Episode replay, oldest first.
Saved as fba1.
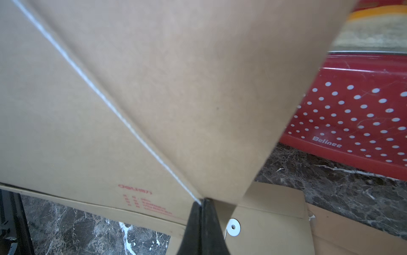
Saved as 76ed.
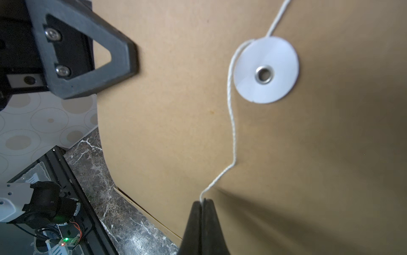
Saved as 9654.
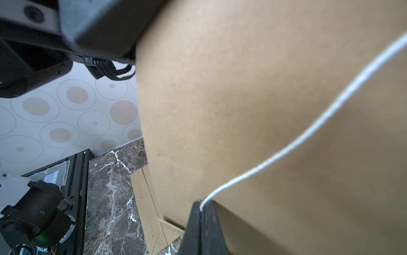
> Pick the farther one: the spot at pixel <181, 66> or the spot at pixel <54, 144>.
I'd go with the spot at pixel <54, 144>.
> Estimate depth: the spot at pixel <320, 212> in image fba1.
0.248 m or so.
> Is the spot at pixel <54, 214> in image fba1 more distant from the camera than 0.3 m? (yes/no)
yes
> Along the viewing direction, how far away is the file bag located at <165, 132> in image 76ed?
Depth: 0.101 m.
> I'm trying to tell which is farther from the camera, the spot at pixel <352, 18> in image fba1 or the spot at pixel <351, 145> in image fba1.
The spot at pixel <351, 145> in image fba1 is more distant.
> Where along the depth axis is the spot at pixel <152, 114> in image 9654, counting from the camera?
0.071 m, roughly.
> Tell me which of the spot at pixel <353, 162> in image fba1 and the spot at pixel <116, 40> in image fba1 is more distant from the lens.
That would be the spot at pixel <353, 162> in image fba1.
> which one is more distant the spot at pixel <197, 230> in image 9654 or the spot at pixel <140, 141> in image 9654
I think the spot at pixel <140, 141> in image 9654.
